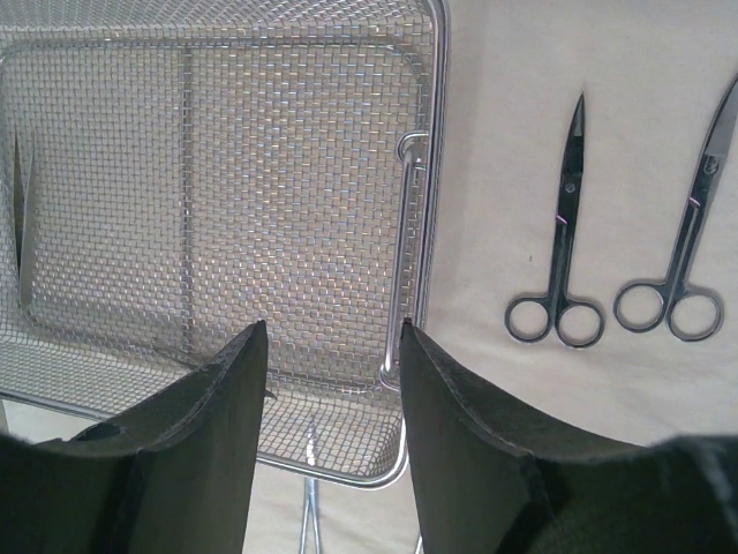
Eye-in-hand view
<question>Depth of the surface at (231,111) from the viewer?</question>
<answer>0.304 m</answer>
<question>How far away from the viewer does the surface at (617,178) sit?</question>
<answer>0.265 m</answer>
<question>Along the viewing direction, how far away is the surface at (491,54)?</question>
<answer>0.266 m</answer>
<question>If I'm looking through this camera, how far away is the surface at (488,297)?</question>
<answer>0.294 m</answer>
<question>Taking depth into account, what's the distance between the surface at (221,104) and the surface at (617,178)?</question>
<answer>0.231 m</answer>
<question>Given 0.4 m, is the surface at (221,104) nearer the camera than that?</question>
<answer>yes</answer>
<question>Can you estimate how far the surface at (491,54) is from the surface at (231,111)?</question>
<answer>0.156 m</answer>
